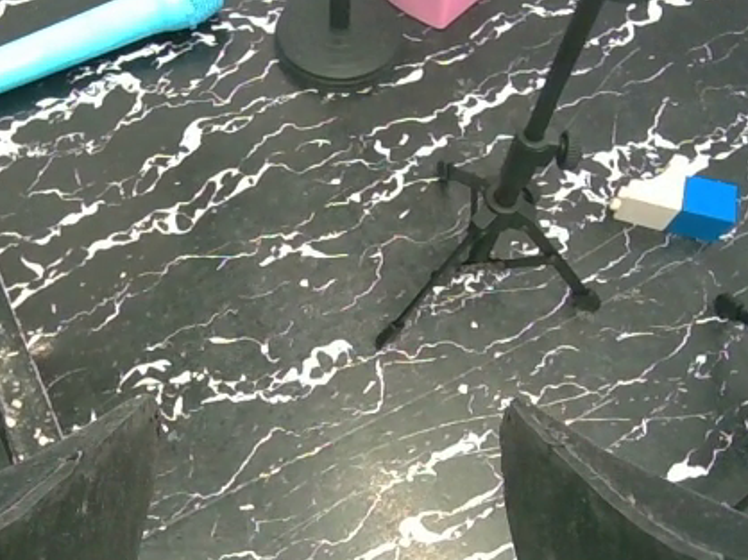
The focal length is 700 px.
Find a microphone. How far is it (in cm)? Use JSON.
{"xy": [179, 0], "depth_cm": 56.8}
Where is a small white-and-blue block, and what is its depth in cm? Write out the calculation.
Location: (709, 215)
Edge pixels: (698, 239), (712, 180)
Apparent size = √((712 - 698)² + (239 - 180)²) = 61 px
True size ≈ 4.4 cm
Depth = focal length × true size / apparent size = 700 × 4.4 / 61 = 50.5 cm
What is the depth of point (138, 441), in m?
0.134
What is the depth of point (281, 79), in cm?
58.6
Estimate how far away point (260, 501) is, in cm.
45.5
